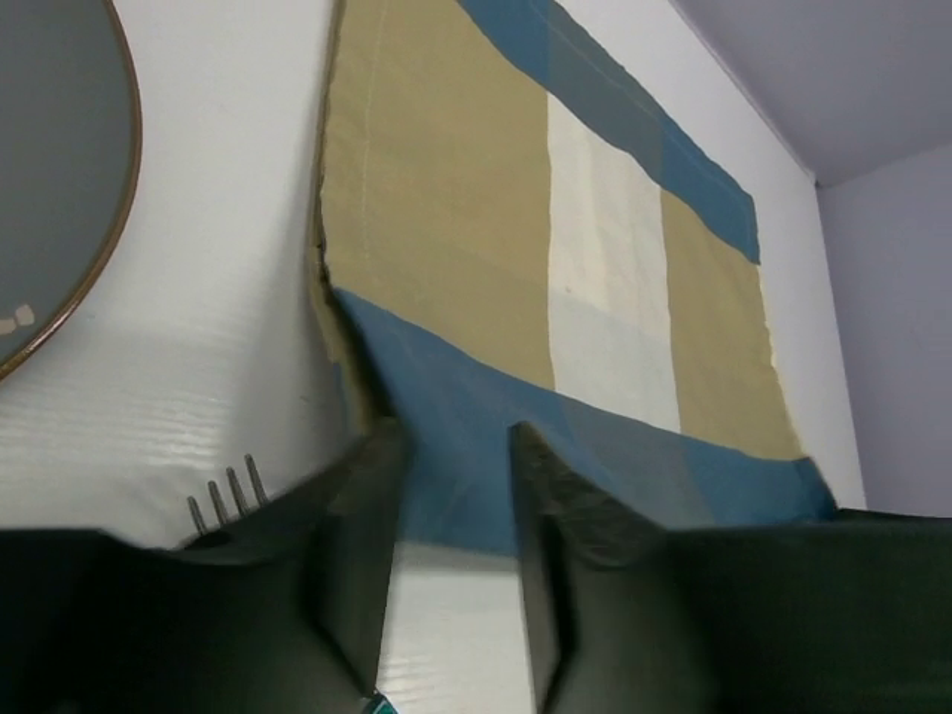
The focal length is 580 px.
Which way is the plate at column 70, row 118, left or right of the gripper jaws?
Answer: left
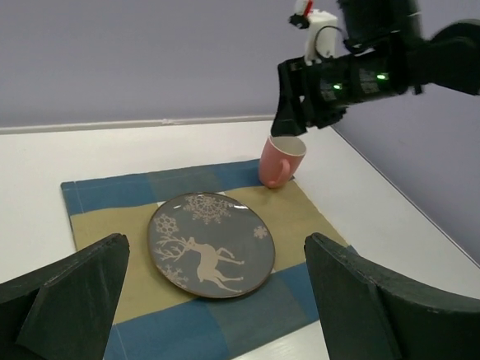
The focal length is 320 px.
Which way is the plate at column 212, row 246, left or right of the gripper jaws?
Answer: left
